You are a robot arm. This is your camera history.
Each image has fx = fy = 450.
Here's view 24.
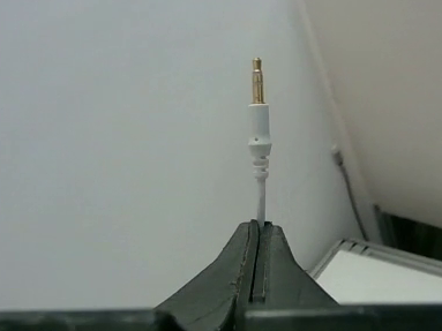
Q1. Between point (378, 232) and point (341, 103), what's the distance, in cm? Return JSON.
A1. {"estimate_cm": 38.6}

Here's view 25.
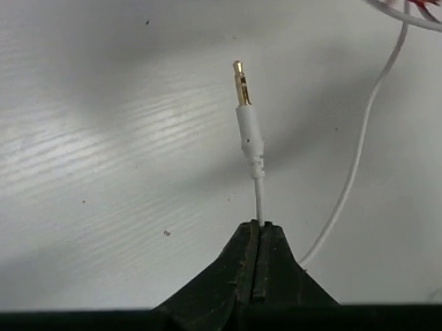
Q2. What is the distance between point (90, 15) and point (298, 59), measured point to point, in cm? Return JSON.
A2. {"estimate_cm": 16.9}

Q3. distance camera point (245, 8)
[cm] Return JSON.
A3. {"estimate_cm": 36.1}

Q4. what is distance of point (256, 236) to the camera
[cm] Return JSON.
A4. {"estimate_cm": 12.9}

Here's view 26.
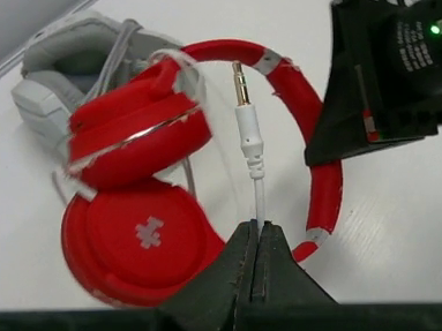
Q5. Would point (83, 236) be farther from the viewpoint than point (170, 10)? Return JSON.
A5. {"estimate": false}

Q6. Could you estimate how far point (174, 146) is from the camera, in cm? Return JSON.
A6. {"estimate_cm": 26.7}

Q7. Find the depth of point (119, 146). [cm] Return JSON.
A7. {"estimate_cm": 26.4}

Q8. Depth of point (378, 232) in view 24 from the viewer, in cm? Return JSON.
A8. {"estimate_cm": 111.5}

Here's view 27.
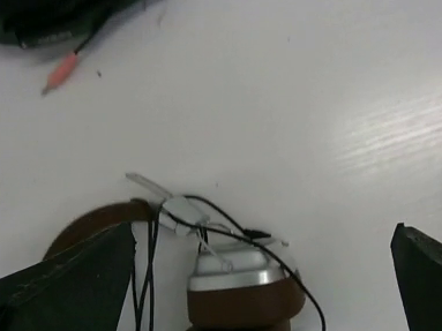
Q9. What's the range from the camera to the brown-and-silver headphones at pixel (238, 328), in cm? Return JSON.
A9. {"estimate_cm": 26.5}

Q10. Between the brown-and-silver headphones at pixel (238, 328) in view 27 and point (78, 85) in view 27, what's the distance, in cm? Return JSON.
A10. {"estimate_cm": 21.6}

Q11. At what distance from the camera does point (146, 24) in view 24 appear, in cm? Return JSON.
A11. {"estimate_cm": 66.3}

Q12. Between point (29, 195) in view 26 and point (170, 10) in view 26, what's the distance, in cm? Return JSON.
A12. {"estimate_cm": 31.0}

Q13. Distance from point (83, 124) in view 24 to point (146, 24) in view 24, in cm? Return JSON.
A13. {"estimate_cm": 16.7}

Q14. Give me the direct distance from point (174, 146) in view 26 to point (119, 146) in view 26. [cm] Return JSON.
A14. {"estimate_cm": 3.0}

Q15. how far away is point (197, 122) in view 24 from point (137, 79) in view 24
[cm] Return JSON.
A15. {"estimate_cm": 12.1}

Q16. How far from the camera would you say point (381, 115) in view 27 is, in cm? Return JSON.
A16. {"estimate_cm": 31.6}

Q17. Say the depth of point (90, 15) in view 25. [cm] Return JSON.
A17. {"estimate_cm": 30.1}

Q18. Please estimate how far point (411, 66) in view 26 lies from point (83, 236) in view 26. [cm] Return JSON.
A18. {"estimate_cm": 21.0}

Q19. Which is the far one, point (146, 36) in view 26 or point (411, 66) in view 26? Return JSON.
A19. {"estimate": "point (146, 36) in view 26"}

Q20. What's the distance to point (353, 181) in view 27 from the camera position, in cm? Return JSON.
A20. {"estimate_cm": 31.9}

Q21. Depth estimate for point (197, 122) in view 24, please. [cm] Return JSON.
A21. {"estimate_cm": 73.8}

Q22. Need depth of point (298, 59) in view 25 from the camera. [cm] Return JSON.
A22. {"estimate_cm": 38.4}

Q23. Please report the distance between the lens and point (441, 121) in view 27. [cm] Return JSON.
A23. {"estimate_cm": 30.8}

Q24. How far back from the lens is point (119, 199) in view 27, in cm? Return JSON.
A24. {"estimate_cm": 35.2}

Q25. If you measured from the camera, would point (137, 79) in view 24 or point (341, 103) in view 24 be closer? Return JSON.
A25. {"estimate": "point (137, 79) in view 24"}

